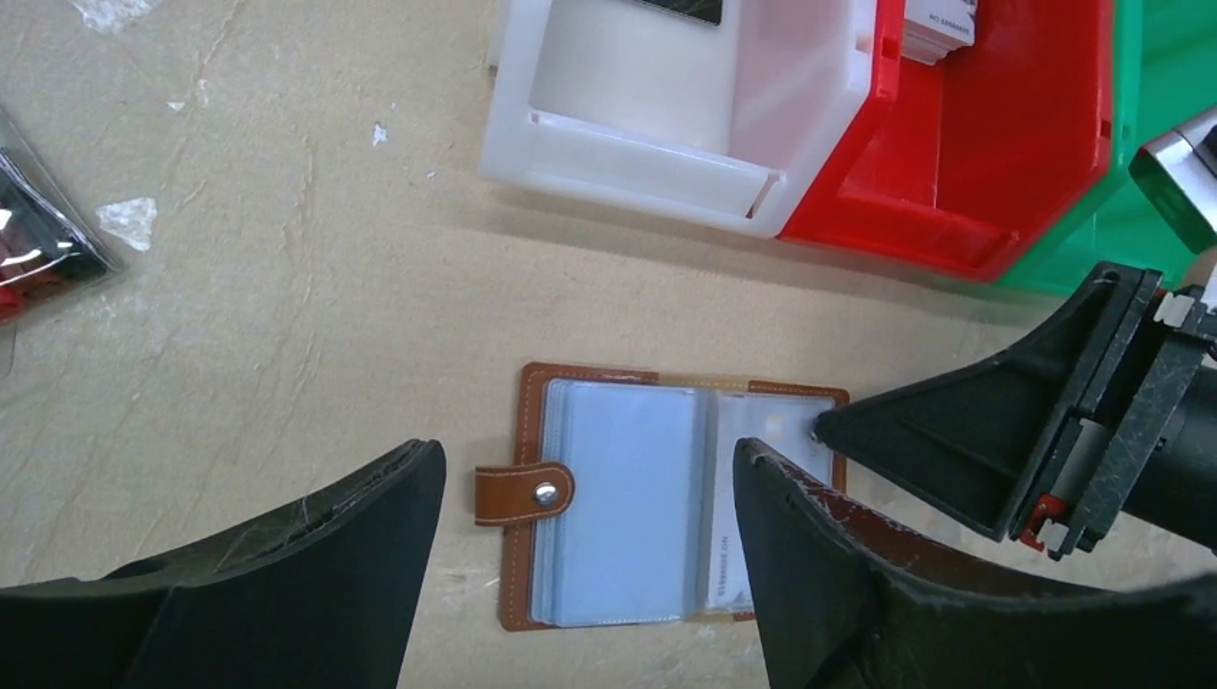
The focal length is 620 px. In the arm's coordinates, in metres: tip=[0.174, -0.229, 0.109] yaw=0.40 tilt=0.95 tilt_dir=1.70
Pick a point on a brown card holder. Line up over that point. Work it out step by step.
Brown card holder: pixel (508, 505)
Where the gripper would land: (506, 430)
Error right in the picture ≈ -0.002 m
Error up in the picture ≈ -0.026 m
Picture right, in the arm's axes = (cos(yaw), sin(yaw)) = (cos(0.40), sin(0.40)) = (0.921, 0.389)
Picture up, in the arm's axes = (-sin(yaw), cos(yaw)) = (-0.389, 0.921)
Move = error right × picture right + error up × picture up = -0.002 × (0.921, 0.389) + (-0.026) × (-0.389, 0.921) = (0.008, -0.025) m
Target = tip + move = (0.174, -0.229) + (0.008, -0.025) = (0.182, -0.254) m
Distance to move = √(0.008² + (-0.025)²) = 0.026 m
Lined up to begin with (within 0.02 m)? 0.026 ≥ 0.02, so no
